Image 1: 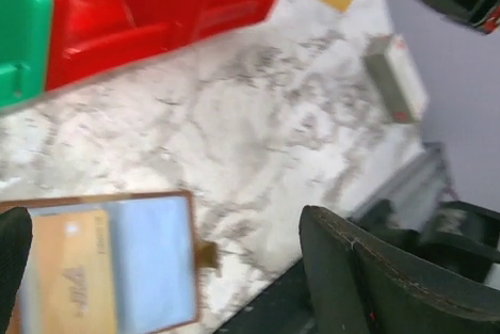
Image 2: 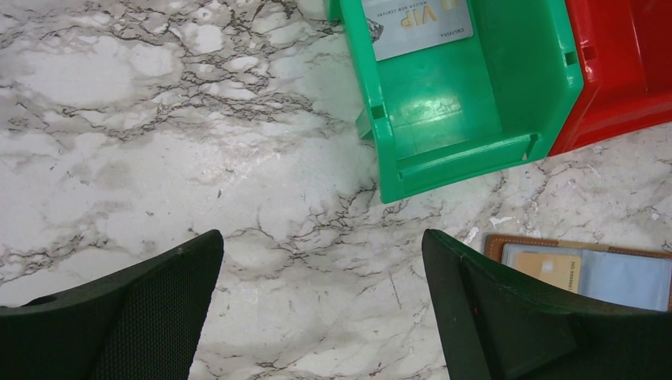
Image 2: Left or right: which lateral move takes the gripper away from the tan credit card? left
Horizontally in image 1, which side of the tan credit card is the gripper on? right
